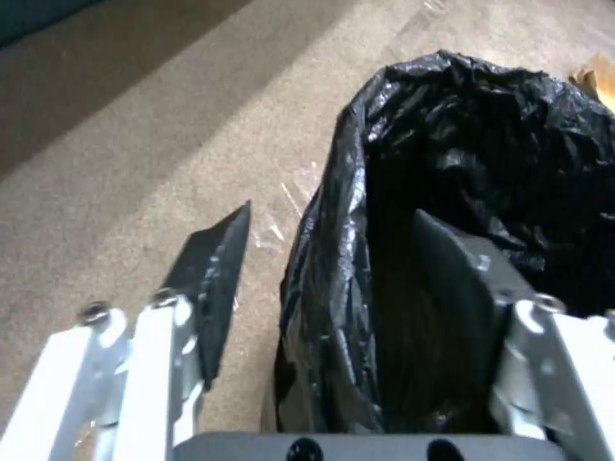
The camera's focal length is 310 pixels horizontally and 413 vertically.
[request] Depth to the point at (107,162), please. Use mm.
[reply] 451 millimeters
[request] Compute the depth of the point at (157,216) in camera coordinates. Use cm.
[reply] 43.4 centimeters
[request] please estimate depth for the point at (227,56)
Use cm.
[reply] 59.9 centimeters
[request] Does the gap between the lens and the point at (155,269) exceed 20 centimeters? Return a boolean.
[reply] true
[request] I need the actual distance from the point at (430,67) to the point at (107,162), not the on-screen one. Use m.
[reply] 0.454 meters
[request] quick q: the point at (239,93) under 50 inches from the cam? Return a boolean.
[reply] true
